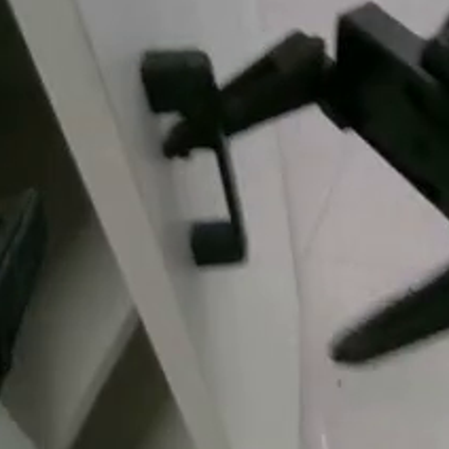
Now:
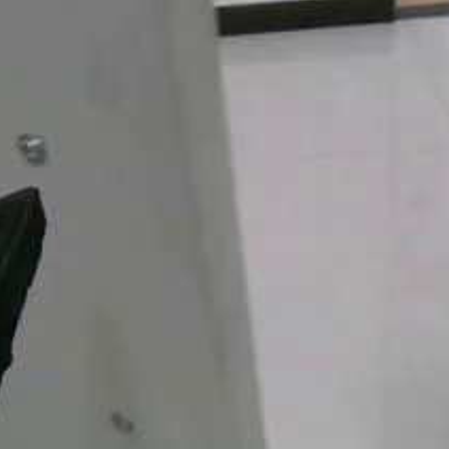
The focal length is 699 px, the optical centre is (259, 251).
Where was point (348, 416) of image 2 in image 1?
out of view
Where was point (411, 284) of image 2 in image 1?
out of view
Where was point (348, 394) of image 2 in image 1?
out of view
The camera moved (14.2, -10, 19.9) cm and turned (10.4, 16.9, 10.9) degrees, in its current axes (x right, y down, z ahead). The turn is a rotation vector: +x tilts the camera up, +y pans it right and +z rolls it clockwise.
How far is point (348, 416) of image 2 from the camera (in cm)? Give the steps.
In image 1: out of view, so can't triangulate
Estimated depth ~ 88.3 cm
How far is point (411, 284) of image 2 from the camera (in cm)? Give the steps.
In image 1: out of view, so can't triangulate
Estimated depth ~ 105.2 cm
